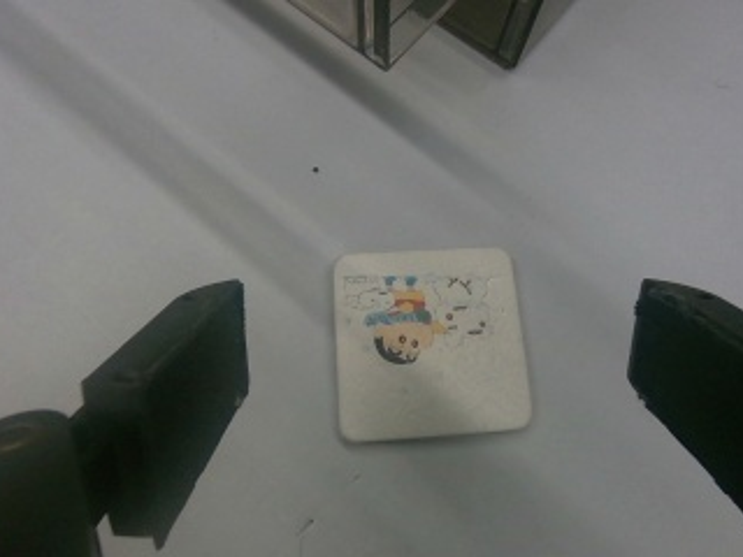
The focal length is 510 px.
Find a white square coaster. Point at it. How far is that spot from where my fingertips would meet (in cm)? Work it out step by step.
Where the fingertips would meet: pixel (431, 307), depth ≈ 11.2 cm
White square coaster: pixel (430, 353), depth ≈ 15.7 cm
Ahead = object depth − fingertip depth = 15.7 − 11.2 = 4.5 cm
Right of the fingertips ≈ 0.3 cm
Down from the fingertips ≈ 1.7 cm
Straight-line distance = √(ahead² + right² + down²) = √(4.5² + 0.3² + 1.7²) = 4.8 cm
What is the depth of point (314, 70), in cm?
18.7
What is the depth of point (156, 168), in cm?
17.2
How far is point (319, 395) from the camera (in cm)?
15.4
